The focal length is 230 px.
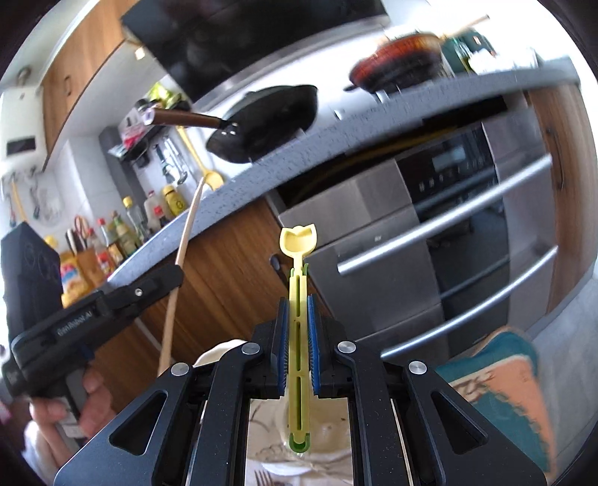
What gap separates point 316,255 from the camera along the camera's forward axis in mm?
367

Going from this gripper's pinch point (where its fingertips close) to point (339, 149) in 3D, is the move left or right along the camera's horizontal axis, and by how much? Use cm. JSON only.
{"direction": "right", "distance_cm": 5.2}

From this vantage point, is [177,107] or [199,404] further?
[177,107]

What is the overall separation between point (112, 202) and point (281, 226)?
0.991m

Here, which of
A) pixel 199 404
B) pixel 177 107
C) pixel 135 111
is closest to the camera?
pixel 199 404

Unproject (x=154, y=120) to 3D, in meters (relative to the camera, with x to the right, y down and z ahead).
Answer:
(-0.243, -0.212, 0.286)

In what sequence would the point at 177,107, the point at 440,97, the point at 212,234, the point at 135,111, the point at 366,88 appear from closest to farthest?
the point at 440,97 < the point at 212,234 < the point at 366,88 < the point at 177,107 < the point at 135,111

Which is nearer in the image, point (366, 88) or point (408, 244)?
point (408, 244)

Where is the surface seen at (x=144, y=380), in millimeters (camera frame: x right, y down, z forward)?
(-387, 332, 407)

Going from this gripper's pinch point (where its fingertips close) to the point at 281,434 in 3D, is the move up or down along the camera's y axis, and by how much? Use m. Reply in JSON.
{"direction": "down", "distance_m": 0.089}

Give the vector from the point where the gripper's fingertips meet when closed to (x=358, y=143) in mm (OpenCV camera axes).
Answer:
(77, -173, 147)

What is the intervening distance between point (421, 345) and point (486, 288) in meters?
0.191

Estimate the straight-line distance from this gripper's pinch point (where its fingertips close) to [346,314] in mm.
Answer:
298

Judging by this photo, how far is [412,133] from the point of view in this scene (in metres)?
0.370

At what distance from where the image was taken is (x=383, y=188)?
320 millimetres

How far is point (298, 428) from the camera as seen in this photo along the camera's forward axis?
3.00 inches

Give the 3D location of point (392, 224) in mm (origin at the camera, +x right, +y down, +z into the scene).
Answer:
(146, -35, 337)

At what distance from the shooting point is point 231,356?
7.4 centimetres

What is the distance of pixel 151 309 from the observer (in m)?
0.459

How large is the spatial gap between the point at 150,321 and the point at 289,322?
0.549m

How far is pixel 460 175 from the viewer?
296 mm

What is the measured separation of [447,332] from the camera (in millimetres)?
351

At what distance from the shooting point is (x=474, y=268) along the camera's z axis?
353 mm

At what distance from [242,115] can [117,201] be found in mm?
863

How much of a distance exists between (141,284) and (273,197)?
0.263m

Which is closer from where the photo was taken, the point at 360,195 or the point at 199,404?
the point at 199,404

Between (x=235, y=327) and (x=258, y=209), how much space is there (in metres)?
0.250
